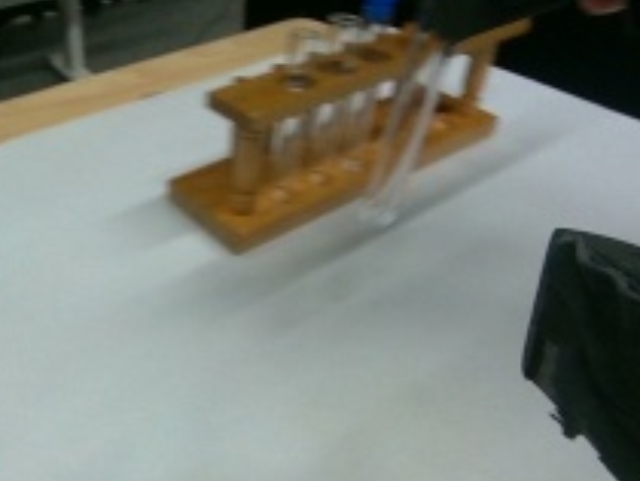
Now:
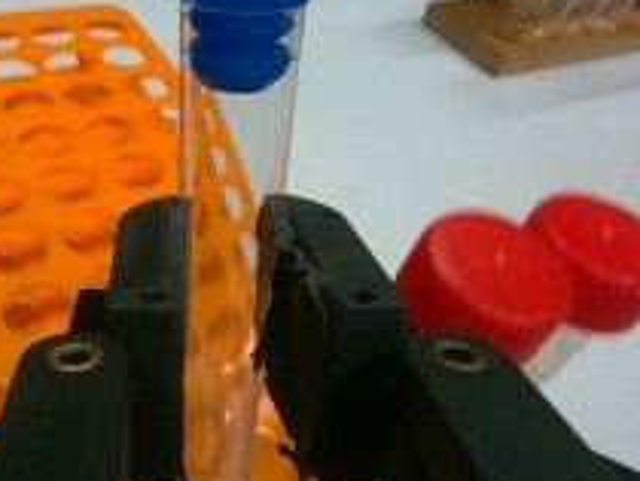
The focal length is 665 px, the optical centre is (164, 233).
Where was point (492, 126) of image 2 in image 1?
[226, 323]
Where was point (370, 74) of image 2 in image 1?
[101, 284]
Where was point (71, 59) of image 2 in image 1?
out of view
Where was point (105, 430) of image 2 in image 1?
on the gripper
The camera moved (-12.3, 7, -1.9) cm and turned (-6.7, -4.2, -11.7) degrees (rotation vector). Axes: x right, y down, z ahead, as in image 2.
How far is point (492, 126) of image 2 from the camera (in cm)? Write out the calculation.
Same point in image 1: (226, 323)
Lens distortion: small
Corrected for the turn = (226, 323) rotated by (6.7, 4.2, 11.7) degrees = (263, 261)
Shift in x = 263 − 492 = -229 px
Pixels from centre = 263 − 164 = 99 px
Depth = (focal length × move right − pixels from centre × move ahead) ÷ shift = (665 × (-12.3) − 99 × (-1.9)) ÷ (-229) = (-8179.5 − (-188.1)) ÷ (-229) = -7991.4 ÷ (-229) = 34.9 cm
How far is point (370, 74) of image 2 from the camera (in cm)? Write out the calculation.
Same point in image 1: (101, 284)
Lens distortion: small
Corrected for the turn = (101, 284) rotated by (6.7, 4.2, 11.7) degrees = (149, 198)
Shift in x = 149 − 370 = -221 px
Pixels from centre = 149 − 164 = -15 px
Depth = (focal length × move right − pixels from centre × move ahead) ÷ shift = (665 × (-12.3) − (-15) × (-1.9)) ÷ (-221) = (-8179.5 − 28.5) ÷ (-221) = -8208 ÷ (-221) = 37.1 cm
